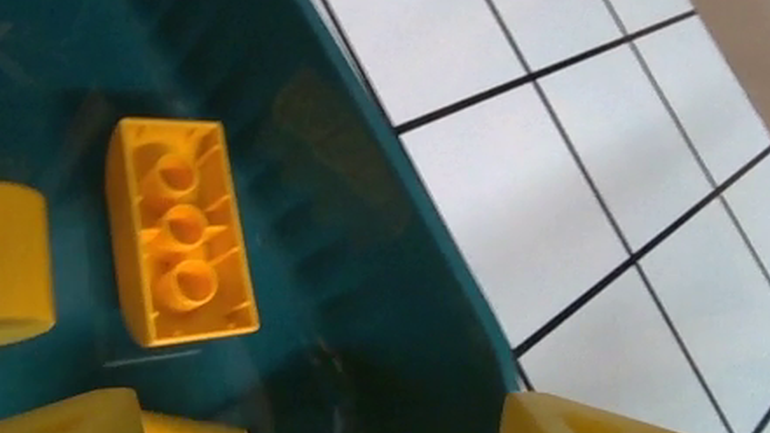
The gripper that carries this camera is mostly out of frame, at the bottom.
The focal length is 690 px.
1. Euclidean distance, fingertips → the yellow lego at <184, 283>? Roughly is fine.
10 cm
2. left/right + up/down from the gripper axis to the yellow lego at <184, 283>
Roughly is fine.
left by 4 cm, then down by 4 cm
